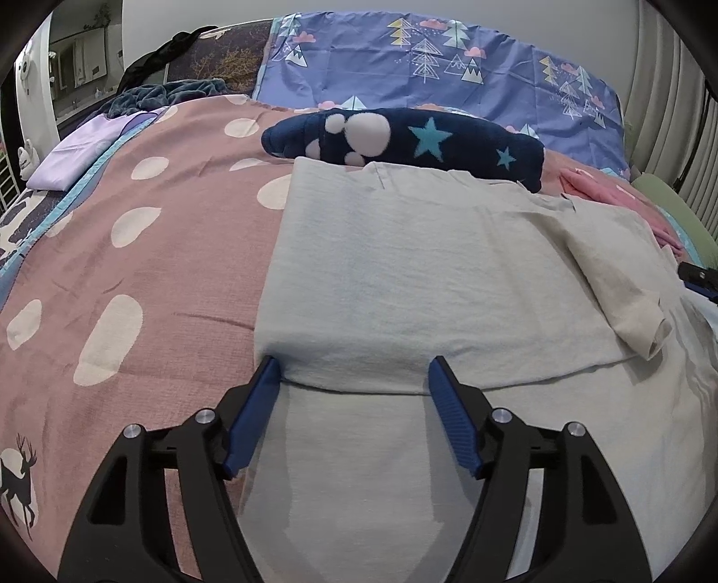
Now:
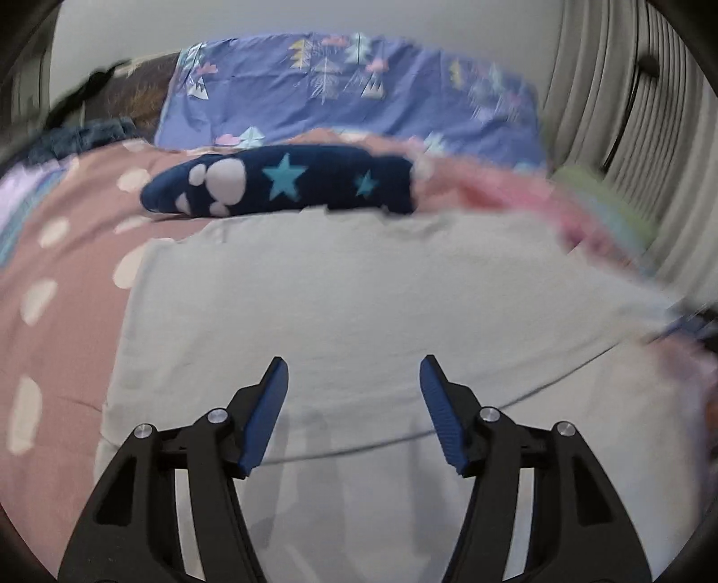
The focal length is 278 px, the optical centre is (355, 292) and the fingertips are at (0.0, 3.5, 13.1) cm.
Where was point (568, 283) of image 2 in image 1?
[663, 279]
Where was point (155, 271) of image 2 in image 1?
[314, 196]
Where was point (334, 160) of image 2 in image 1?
[479, 131]
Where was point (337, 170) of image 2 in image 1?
[479, 140]
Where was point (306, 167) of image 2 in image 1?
[451, 133]
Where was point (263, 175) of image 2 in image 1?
[409, 132]
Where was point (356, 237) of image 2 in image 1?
[513, 199]
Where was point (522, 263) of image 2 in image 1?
[633, 251]
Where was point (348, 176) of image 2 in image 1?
[490, 148]
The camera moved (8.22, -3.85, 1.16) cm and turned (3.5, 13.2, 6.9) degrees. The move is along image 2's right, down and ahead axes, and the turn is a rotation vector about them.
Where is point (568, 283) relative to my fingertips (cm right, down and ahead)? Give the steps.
In image 1: (663, 279)
Lens distortion: too large to triangulate
Depth ~ 23.5 cm
Right of the camera ~ 23.1 cm
Down from the camera ~ -1.1 cm
From the fingertips = (right, down, depth) - fingertips = (23.1, -1.1, 23.5) - (0.0, 3.5, 13.1) = (23.1, -4.6, 10.4) cm
Is that point where the fingertips would close? no
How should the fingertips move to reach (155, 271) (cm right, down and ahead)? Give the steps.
In image 1: (314, 196)
Lens distortion: too large to triangulate
Depth ~ 18.0 cm
Right of the camera ~ -16.1 cm
Down from the camera ~ -1.7 cm
From the fingertips = (right, down, depth) - fingertips = (-16.1, -1.7, 18.0) - (0.0, 3.5, 13.1) = (-16.1, -5.2, 4.9) cm
Is that point where the fingertips would close? no
